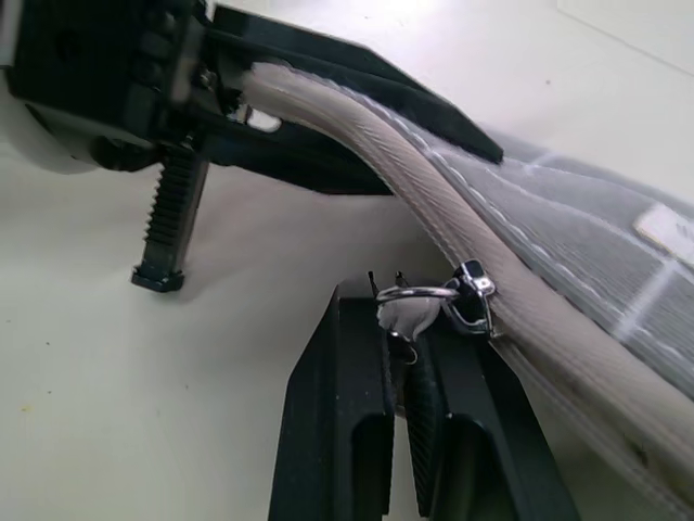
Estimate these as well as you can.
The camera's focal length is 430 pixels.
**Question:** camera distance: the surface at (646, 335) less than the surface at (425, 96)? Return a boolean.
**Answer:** True

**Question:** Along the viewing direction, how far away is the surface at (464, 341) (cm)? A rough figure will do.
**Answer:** ~7 cm.

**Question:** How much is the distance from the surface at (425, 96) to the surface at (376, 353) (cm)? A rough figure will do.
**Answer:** ~6 cm.

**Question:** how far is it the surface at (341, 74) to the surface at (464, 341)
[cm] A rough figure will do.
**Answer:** ~7 cm.

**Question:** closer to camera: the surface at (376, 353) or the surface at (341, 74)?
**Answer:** The surface at (376, 353).

